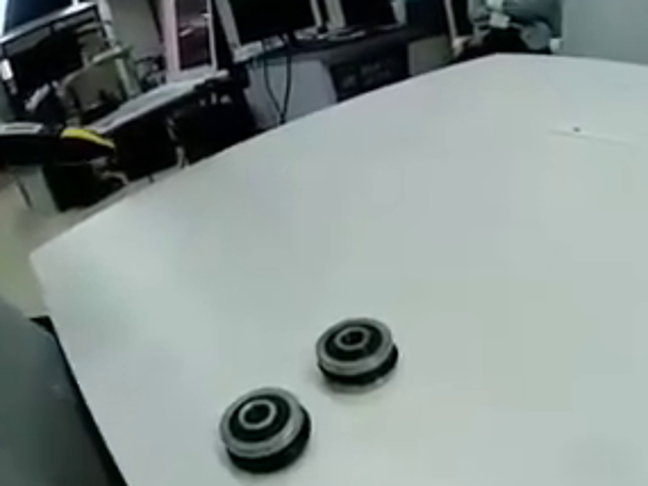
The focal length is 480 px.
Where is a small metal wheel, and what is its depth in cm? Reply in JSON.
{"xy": [264, 428], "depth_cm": 21.9}
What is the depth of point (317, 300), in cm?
33.1
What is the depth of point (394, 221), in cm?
39.8
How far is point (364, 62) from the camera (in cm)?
212.1
